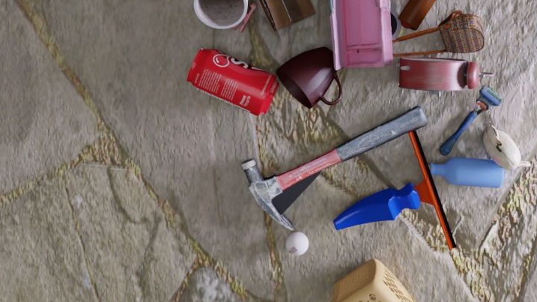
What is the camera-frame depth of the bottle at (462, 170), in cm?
117.9
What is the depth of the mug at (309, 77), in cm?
114.4
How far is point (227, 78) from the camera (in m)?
1.112
